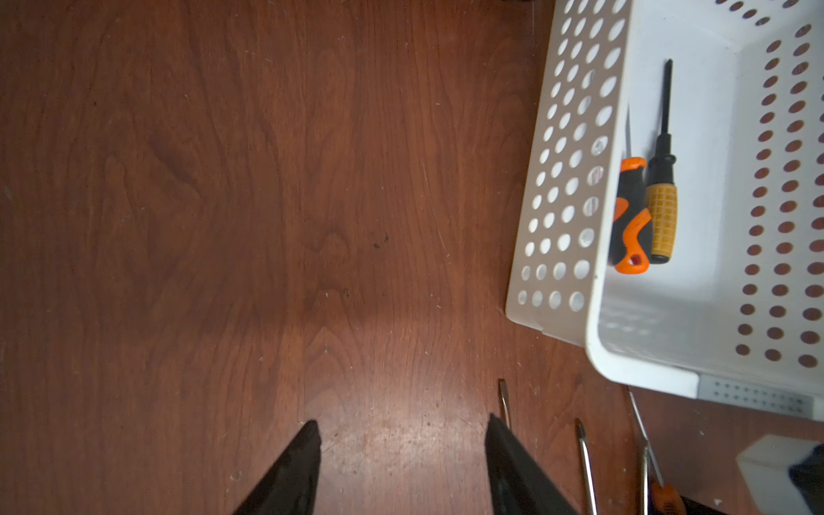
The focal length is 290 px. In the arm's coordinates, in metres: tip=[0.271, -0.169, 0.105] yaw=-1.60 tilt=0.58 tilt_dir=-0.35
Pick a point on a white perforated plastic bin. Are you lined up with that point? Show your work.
White perforated plastic bin: at (708, 328)
Where the gripper would land: (374, 358)
Offset right in the image ≈ 0.276 m
Offset up in the image ≈ 0.010 m
Image right, in the arm's axes = (cos(yaw), sin(yaw)) = (cos(-1.60), sin(-1.60)) = (-0.029, -1.000)
Image up, in the arm's axes = (-sin(yaw), cos(yaw)) = (1.000, -0.029)
Move = offset right × image right + offset up × image up = 0.276 × (-0.029, -1.000) + 0.010 × (1.000, -0.029) = (0.002, -0.276) m
Target = tip + move = (0.271, -0.169) + (0.002, -0.276) = (0.273, -0.445) m
Length of the move = √(0.002² + (-0.276)²) = 0.276 m
Lined up (within 0.02 m)? 0.276 ≥ 0.02, so no
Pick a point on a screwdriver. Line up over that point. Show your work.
Screwdriver: at (662, 192)
Where the gripper would land: (374, 358)
Offset right in the image ≈ 0.215 m
Offset up in the image ≈ 0.108 m
Image right, in the arm's axes = (cos(yaw), sin(yaw)) = (cos(-1.60), sin(-1.60)) = (-0.029, -1.000)
Image up, in the arm's axes = (-sin(yaw), cos(yaw)) = (1.000, -0.029)
Move = offset right × image right + offset up × image up = 0.215 × (-0.029, -1.000) + 0.108 × (1.000, -0.029) = (0.102, -0.218) m
Target = tip + move = (0.271, -0.169) + (0.102, -0.218) = (0.373, -0.387) m
Length of the move = √(0.102² + (-0.218)²) = 0.241 m
Already lined up (within 0.02 m)? 0.241 ≥ 0.02, so no
